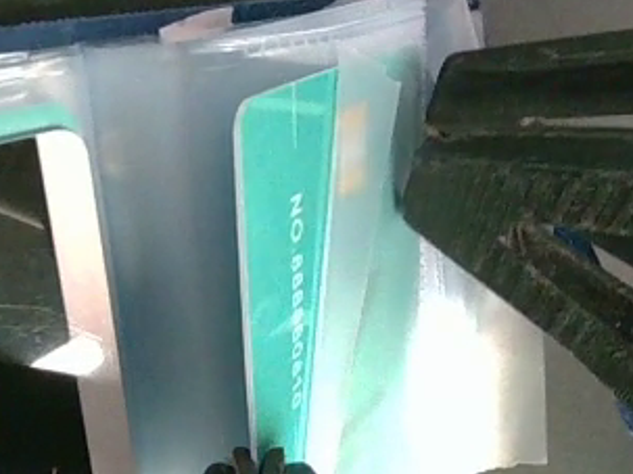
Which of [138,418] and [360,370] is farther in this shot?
[360,370]

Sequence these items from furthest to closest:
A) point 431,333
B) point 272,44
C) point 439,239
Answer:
point 431,333, point 439,239, point 272,44

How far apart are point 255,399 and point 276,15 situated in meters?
0.053

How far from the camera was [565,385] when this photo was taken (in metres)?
0.206

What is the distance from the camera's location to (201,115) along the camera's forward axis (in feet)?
0.312

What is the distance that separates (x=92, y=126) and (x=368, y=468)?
0.079 meters

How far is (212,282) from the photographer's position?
0.320 ft

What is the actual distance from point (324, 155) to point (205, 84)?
0.017m

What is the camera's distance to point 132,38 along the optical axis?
9.5 cm

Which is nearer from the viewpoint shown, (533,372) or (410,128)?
(410,128)

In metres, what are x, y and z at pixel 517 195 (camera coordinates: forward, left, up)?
(0.110, -0.026, 0.006)

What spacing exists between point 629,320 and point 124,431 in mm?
73

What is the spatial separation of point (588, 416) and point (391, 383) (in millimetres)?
105

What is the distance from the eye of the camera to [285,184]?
9.3 cm

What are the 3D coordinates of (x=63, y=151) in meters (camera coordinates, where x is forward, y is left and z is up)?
(0.078, 0.025, 0.008)

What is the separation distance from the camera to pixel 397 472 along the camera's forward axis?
148mm

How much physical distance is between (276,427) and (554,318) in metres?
0.046

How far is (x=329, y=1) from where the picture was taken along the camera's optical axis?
120 mm

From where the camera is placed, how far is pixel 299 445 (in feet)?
0.339

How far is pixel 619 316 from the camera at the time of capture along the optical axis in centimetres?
11.9

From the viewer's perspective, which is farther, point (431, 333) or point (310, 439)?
point (431, 333)

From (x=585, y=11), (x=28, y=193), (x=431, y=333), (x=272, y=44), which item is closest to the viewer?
(x=28, y=193)

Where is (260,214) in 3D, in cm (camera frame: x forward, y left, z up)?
(8.9, 0.6, 0.3)
